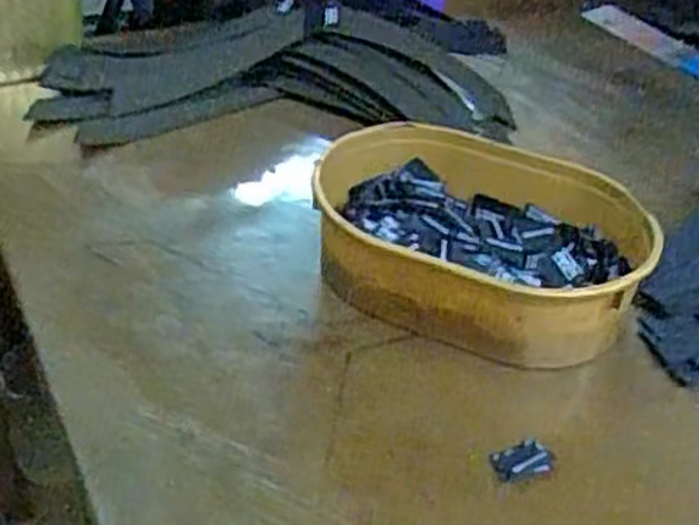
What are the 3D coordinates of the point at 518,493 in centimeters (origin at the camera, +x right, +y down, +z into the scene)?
(7.7, 10.5, 41.0)

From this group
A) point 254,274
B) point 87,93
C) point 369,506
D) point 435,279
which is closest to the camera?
point 369,506

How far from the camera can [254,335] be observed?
48.5 centimetres

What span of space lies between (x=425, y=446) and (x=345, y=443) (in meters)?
0.038

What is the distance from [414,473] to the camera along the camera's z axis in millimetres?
418

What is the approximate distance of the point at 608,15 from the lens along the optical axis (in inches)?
25.90

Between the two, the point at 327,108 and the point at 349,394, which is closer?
the point at 349,394

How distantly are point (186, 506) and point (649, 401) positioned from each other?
0.763 feet

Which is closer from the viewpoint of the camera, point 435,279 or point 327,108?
point 435,279

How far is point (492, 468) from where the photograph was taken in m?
0.416

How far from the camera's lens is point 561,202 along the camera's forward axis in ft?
1.715

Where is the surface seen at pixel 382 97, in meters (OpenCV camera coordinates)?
(0.025, -0.122, 0.669)

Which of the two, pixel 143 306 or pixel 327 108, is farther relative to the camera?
pixel 327 108

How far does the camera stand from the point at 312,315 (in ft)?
1.629

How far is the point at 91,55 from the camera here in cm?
66.7

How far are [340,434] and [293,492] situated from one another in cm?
4.0

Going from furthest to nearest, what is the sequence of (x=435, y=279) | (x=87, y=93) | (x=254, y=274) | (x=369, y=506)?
(x=87, y=93)
(x=254, y=274)
(x=435, y=279)
(x=369, y=506)

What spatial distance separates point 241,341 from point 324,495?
0.107 meters

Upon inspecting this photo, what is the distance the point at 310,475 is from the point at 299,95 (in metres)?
0.338

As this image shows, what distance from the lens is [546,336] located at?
0.454 meters

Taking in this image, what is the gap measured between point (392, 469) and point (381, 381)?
55 millimetres

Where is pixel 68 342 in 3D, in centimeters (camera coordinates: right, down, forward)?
(-15.0, 4.3, 48.1)

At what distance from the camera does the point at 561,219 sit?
1.723 feet
